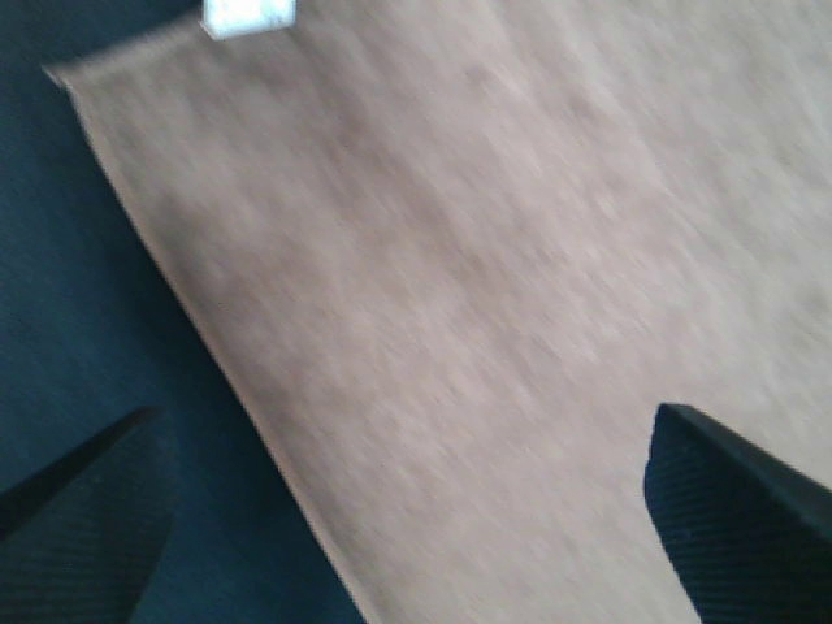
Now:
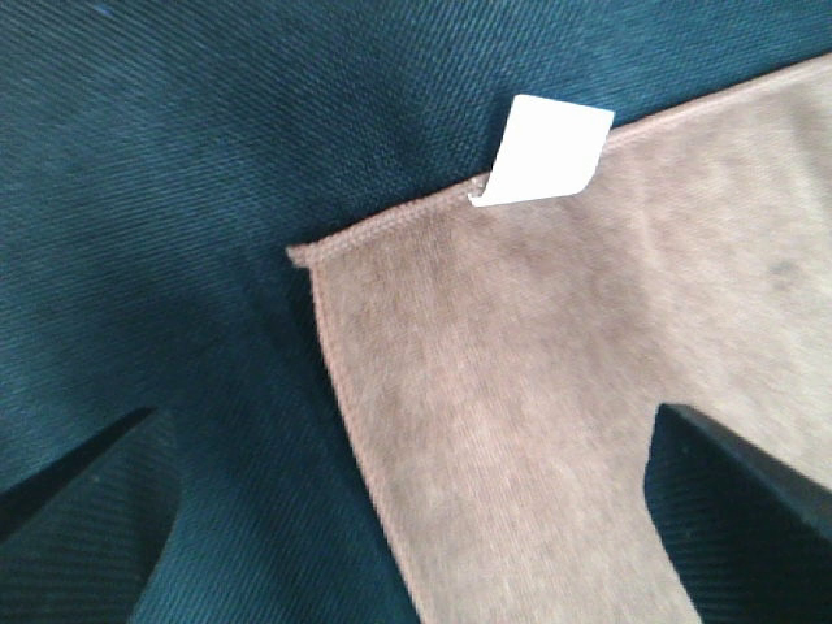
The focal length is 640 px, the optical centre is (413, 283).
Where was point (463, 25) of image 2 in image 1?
out of view
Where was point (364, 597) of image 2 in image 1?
[176, 365]
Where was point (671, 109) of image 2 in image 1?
out of view
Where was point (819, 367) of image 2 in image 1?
[521, 158]
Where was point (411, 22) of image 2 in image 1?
out of view
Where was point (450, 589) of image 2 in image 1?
[246, 354]
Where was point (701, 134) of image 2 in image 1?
out of view
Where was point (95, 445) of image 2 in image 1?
on the gripper
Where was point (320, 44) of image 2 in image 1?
out of view
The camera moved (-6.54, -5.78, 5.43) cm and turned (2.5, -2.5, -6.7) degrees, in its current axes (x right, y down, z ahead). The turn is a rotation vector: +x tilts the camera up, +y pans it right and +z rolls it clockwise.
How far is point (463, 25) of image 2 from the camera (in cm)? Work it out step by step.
Match in image 1: out of view, so can't triangulate
Depth by eye ~ 17.3 cm
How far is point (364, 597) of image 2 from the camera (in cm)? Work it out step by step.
Match in image 1: (176, 365)
Lens distortion: small
Corrected for the turn = (176, 365) rotated by (-2.5, 2.5, 6.7) degrees = (197, 366)
Shift in y = 366 - 597 = -231 px
Pixels from centre = 366 - 283 = 83 px
Depth = (focal length * move down - pixels from centre * move ahead) / shift = (640 * (-5.78) - 83 * 5.43) / (-231) = (-3699.2 - 450.69) / (-231) = -4149.89 / (-231) = 18.0 cm
